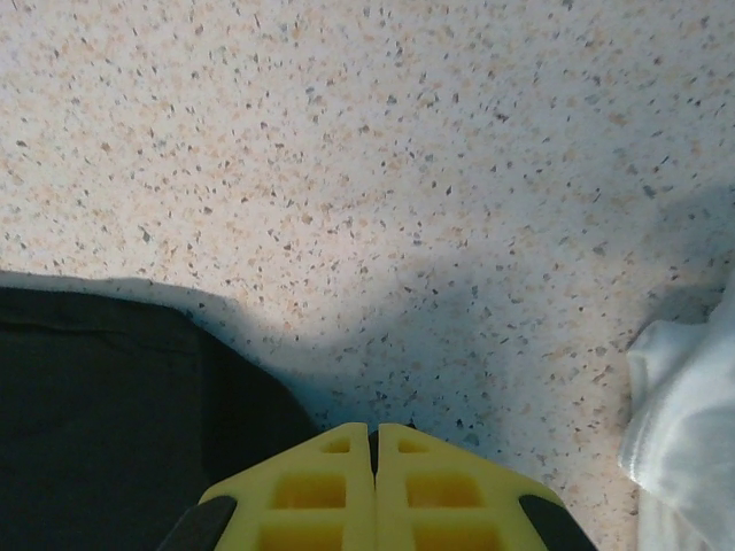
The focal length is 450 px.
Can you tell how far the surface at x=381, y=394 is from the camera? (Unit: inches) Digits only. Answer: 6.5
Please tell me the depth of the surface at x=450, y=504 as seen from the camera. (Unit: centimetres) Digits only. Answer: 7.2
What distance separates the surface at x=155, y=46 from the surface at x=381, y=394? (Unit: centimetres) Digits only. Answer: 16.6
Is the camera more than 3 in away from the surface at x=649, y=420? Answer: yes
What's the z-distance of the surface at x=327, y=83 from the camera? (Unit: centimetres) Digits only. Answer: 17.1
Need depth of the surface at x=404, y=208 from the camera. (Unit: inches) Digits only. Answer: 6.5
